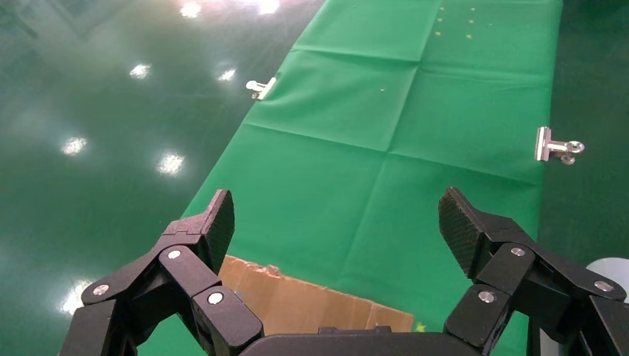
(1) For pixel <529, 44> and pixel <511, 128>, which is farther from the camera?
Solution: pixel <529, 44>
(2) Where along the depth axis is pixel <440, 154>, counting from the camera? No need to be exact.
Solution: roughly 61 cm
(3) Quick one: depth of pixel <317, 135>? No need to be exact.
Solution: roughly 66 cm
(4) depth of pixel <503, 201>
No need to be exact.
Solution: roughly 55 cm
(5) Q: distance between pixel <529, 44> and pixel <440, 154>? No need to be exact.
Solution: roughly 40 cm
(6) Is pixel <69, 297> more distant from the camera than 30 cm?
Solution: yes
